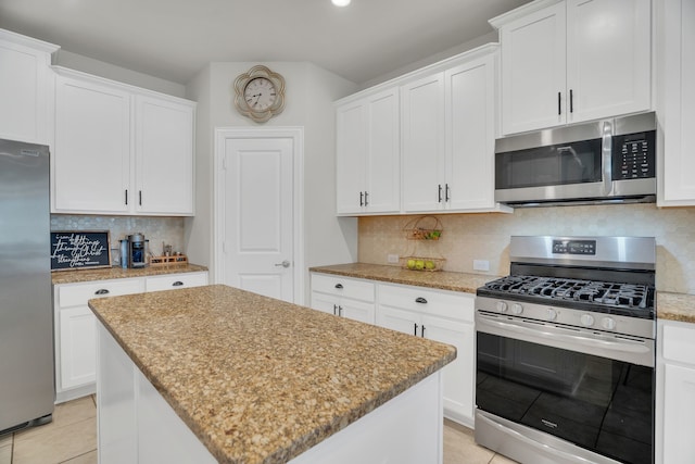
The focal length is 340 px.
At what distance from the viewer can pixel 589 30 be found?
1879 millimetres

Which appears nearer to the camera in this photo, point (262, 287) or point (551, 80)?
point (551, 80)

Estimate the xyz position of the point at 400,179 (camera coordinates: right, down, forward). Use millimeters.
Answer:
(431, -427, 2799)

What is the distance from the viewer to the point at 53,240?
2.86m

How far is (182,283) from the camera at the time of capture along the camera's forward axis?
3.01m

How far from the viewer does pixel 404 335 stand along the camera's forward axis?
1078mm

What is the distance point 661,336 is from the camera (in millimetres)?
1506

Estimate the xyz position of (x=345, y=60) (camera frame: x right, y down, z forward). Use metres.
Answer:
(-0.01, -1.56, 3.10)

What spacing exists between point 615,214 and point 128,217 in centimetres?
391

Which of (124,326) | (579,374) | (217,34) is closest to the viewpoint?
(124,326)

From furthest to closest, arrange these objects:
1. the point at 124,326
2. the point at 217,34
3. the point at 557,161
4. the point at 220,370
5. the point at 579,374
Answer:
the point at 217,34 → the point at 557,161 → the point at 579,374 → the point at 124,326 → the point at 220,370

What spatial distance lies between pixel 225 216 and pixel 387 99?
1.76 metres

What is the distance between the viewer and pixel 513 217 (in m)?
2.48

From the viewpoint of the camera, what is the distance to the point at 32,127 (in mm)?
2475

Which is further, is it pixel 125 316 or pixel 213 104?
pixel 213 104

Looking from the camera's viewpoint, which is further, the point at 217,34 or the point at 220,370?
the point at 217,34

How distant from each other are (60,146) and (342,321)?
276 cm

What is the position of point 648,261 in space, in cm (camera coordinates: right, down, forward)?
(169, 16, 191)

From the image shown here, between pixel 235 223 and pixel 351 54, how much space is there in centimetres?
182

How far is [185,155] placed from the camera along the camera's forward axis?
10.8 feet

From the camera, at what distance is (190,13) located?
2389 millimetres

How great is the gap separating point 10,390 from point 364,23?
3418 millimetres

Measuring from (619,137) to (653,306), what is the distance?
0.87 meters
